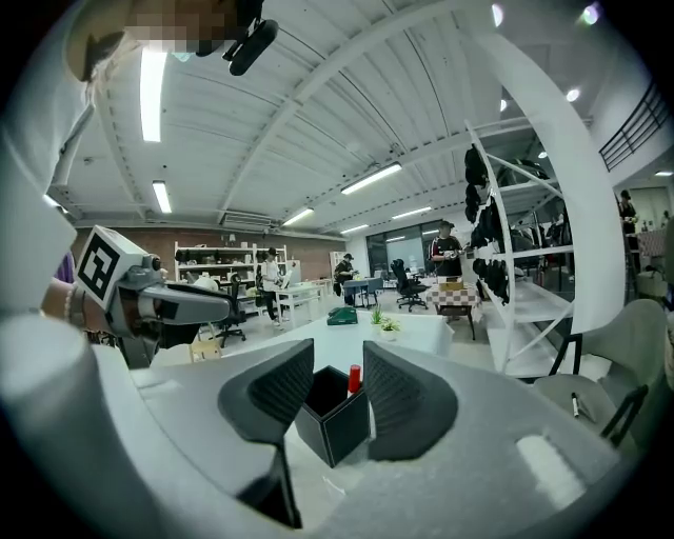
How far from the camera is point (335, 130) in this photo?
175.1 cm

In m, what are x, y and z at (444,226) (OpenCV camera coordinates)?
(1.708, -0.586, 2.206)

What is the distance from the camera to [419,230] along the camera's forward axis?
472.3 centimetres

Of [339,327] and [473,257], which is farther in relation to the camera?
[473,257]

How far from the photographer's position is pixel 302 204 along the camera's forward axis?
398.1 centimetres

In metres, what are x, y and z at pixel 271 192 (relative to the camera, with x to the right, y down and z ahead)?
(-1.431, -1.564, 3.152)

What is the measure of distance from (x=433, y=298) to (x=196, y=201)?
190.89 inches

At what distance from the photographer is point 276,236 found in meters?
4.885

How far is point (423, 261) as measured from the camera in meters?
4.695

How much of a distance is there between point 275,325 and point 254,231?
2987mm

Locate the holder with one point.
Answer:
(336, 418)

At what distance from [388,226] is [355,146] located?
133.13 inches

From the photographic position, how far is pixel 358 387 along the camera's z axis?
0.186 m

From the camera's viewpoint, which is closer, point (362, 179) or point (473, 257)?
point (362, 179)

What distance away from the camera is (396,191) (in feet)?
11.795

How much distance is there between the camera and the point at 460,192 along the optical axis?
3.386m

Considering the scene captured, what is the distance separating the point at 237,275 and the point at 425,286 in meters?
3.791
